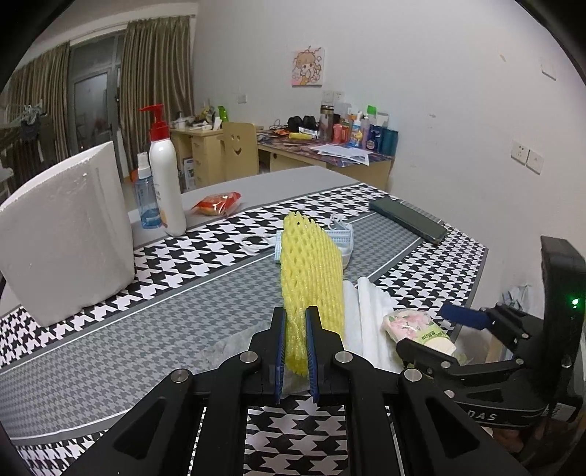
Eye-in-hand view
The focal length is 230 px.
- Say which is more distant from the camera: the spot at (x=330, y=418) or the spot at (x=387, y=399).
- The spot at (x=330, y=418).
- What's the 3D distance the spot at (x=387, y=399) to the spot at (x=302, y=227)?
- Approx. 4.9 inches.
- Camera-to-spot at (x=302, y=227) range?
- Approx. 6.4 inches.
